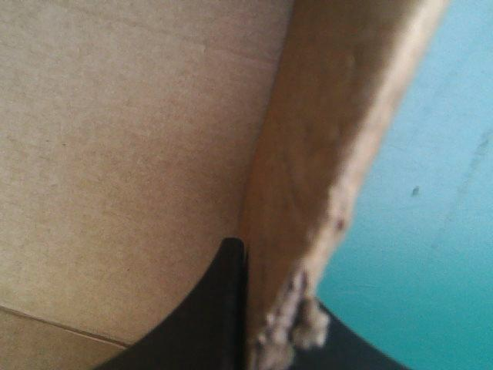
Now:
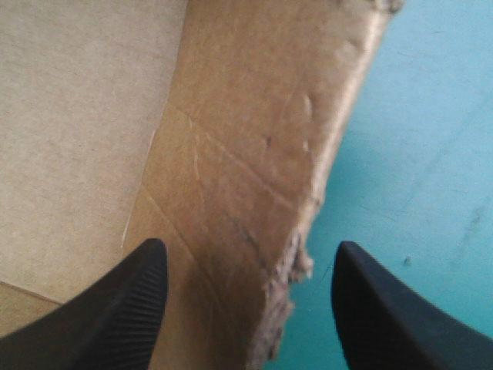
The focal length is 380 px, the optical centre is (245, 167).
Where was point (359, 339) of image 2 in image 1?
on the gripper
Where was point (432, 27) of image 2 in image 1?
out of view
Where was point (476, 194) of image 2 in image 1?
[484, 117]
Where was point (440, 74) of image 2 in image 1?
out of view
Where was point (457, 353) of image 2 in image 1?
on the gripper
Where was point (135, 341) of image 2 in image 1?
on the gripper
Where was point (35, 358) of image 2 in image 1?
on the gripper
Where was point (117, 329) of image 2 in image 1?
on the gripper
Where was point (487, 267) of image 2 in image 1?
out of view
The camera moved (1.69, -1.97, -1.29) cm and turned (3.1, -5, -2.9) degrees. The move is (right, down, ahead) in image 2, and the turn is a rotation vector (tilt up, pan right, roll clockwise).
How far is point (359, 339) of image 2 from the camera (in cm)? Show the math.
Match in image 1: it moves with the camera, so can't triangulate
Depth ~ 9.8 cm
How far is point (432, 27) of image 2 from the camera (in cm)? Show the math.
Match in image 1: out of view, so can't triangulate
Depth ~ 16.4 cm
